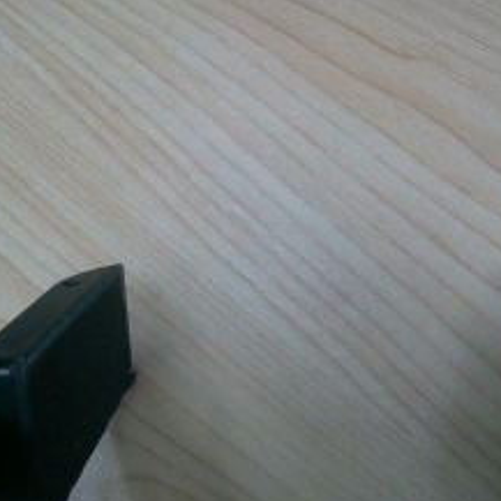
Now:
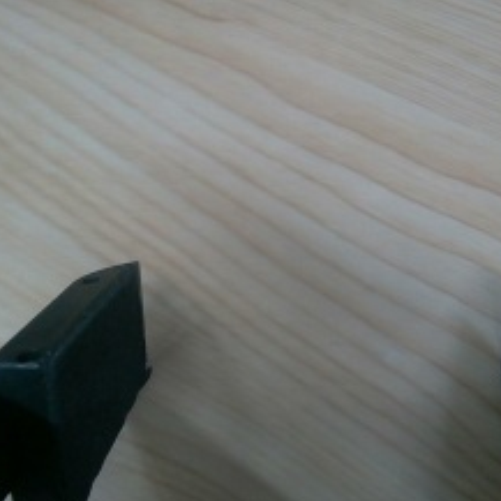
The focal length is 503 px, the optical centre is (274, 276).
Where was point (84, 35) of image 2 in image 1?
[262, 57]
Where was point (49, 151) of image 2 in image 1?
[228, 185]
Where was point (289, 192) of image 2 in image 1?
[490, 270]
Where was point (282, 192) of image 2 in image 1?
[483, 269]
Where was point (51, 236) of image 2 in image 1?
[231, 285]
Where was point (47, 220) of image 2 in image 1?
[226, 265]
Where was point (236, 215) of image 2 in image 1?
[432, 289]
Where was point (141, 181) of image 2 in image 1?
[327, 234]
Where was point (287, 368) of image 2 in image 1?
[493, 482]
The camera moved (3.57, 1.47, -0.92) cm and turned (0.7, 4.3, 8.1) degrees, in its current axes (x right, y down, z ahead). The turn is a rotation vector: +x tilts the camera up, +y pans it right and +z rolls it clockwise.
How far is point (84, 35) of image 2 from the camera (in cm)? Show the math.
Match in image 1: (262, 57)
Lens distortion: small
Without the rotation = (262, 57) rotated by (-0.7, -4.3, -8.1) degrees = (194, 69)
Parallax in x = 194 − 84 = 110 px
Pixels from centre = 194 − 274 = -80 px
Depth = (focal length × move right − pixels from centre × move ahead) / parallax = (503 × 3.57 − (-80) × (-0.92)) / 110 = (1795.71 − 73.6) / 110 = 1722.11 / 110 = 15.7 cm
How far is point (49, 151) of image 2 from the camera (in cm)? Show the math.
Match in image 1: (228, 185)
Lens distortion: small
Without the rotation = (228, 185) rotated by (-0.7, -4.3, -8.1) degrees = (178, 201)
Parallax in x = 178 − 49 = 129 px
Pixels from centre = 178 − 274 = -96 px
Depth = (focal length × move right − pixels from centre × move ahead) / parallax = (503 × 3.57 − (-96) × (-0.92)) / 129 = (1795.71 − 88.32) / 129 = 1707.39 / 129 = 13.2 cm
